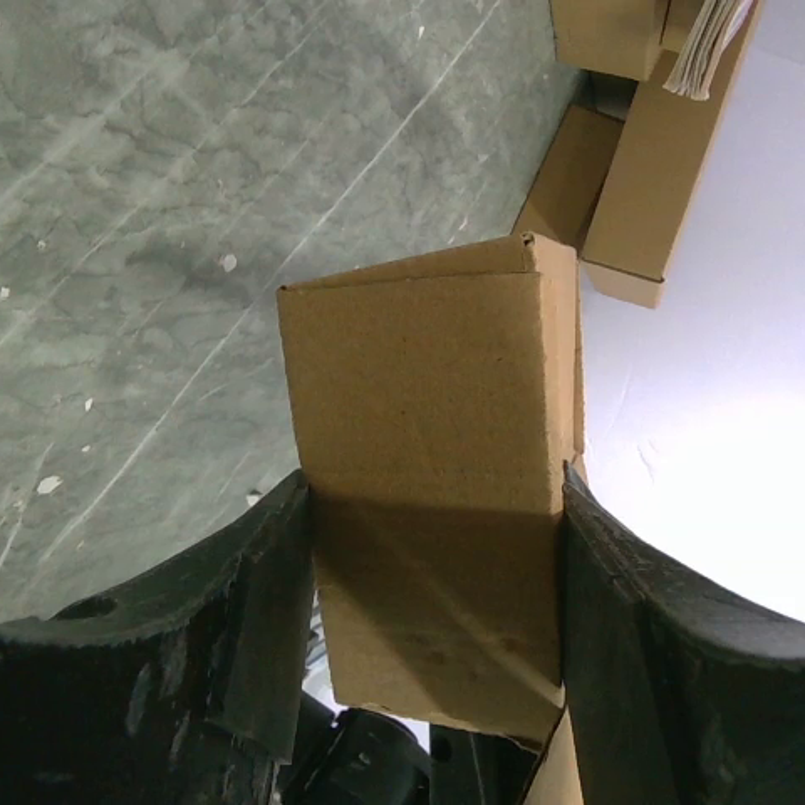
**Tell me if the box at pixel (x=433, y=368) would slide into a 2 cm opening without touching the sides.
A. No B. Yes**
A. No

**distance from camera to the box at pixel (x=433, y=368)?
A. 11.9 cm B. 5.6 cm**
A. 11.9 cm

